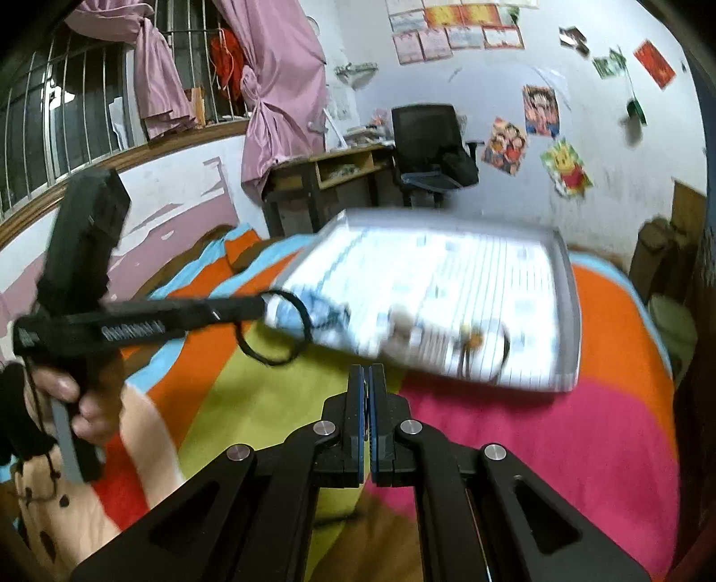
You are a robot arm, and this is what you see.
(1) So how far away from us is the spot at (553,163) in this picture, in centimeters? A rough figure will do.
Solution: Looks like 137 centimeters.
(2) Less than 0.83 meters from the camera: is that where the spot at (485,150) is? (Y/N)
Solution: N
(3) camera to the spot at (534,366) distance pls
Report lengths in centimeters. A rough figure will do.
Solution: It's roughly 21 centimeters from the lens.
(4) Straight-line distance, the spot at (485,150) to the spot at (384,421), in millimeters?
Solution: Best guess: 2081 millimeters.
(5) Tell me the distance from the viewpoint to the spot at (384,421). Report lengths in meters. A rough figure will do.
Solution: About 0.08 meters.
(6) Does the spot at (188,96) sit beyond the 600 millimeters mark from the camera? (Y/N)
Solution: Y
